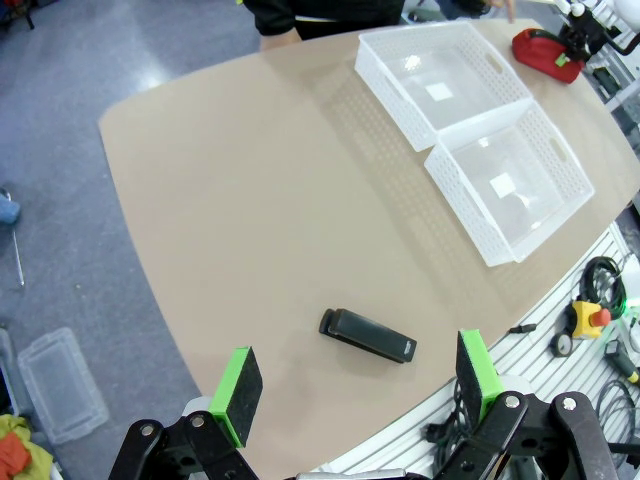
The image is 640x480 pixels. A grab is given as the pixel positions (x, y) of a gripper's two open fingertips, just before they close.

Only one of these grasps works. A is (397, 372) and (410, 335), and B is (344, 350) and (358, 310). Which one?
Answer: B

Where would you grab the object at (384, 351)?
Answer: [[360, 356], [375, 318]]

